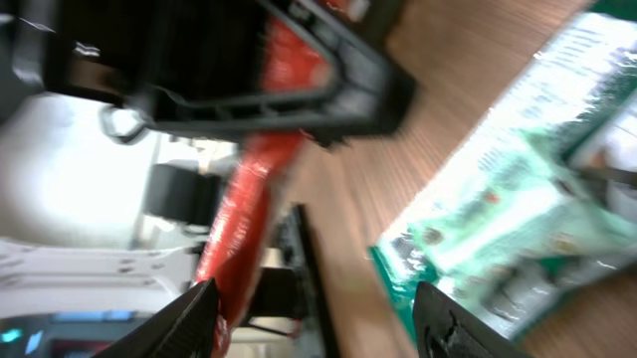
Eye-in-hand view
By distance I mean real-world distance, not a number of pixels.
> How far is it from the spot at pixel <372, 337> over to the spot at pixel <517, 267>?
Roughly 17.8 cm
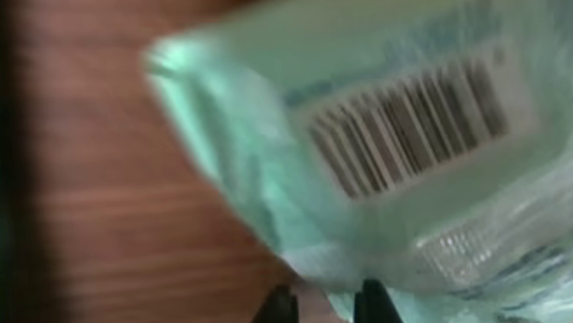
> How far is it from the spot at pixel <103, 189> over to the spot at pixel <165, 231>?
Roughly 1.2 cm
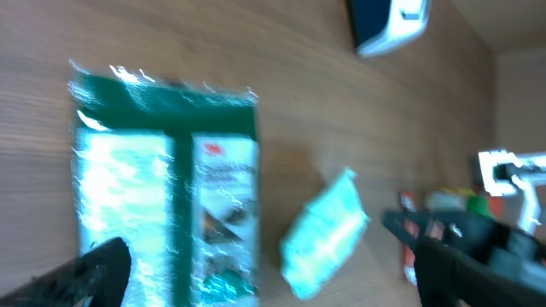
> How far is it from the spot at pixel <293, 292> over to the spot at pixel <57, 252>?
Roughly 21.2 cm
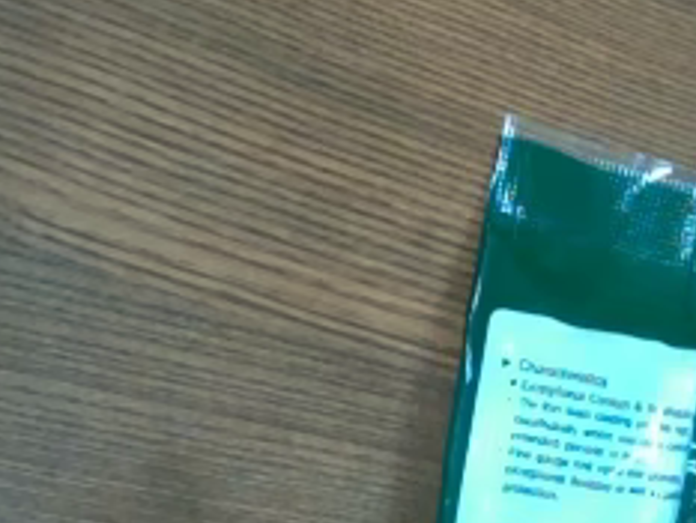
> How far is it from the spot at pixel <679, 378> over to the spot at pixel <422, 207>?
Roughly 6.9 cm
